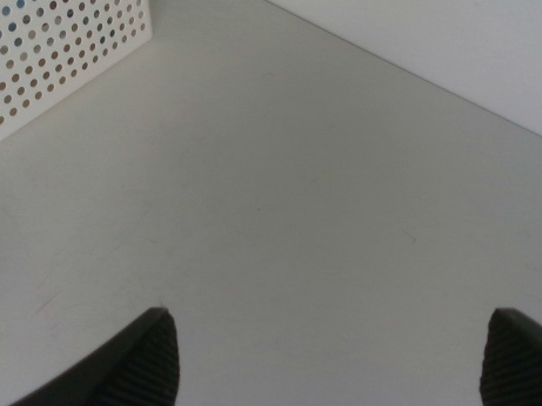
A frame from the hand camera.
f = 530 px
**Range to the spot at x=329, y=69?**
65.2 cm

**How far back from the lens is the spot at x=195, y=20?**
71.8 cm

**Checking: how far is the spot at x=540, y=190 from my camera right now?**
52.6 cm

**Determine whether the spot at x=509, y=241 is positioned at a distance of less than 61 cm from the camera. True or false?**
true

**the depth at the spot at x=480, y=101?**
59.7 cm

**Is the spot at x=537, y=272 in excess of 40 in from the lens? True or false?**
false

